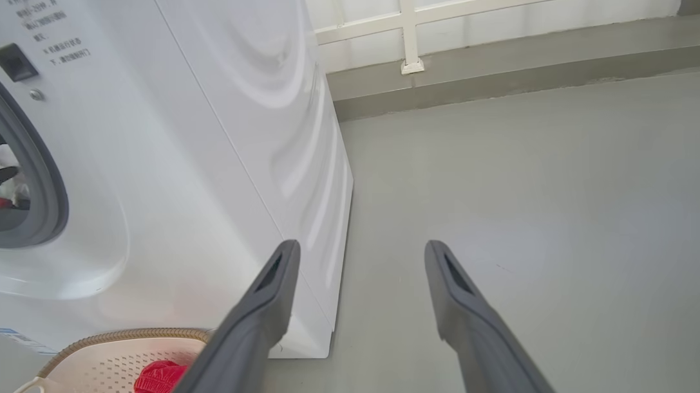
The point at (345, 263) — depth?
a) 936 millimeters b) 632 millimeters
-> b
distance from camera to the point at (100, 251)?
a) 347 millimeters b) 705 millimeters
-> a
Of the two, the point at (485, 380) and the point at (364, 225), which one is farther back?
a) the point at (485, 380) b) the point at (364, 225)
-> b
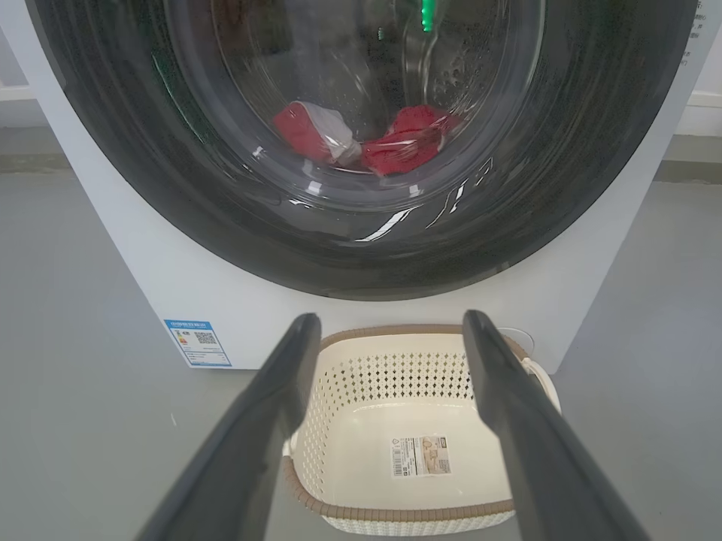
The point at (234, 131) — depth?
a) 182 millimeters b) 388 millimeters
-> b
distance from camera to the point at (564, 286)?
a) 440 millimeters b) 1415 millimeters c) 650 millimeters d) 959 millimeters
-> a
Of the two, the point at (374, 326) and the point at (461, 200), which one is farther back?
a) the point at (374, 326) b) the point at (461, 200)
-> a
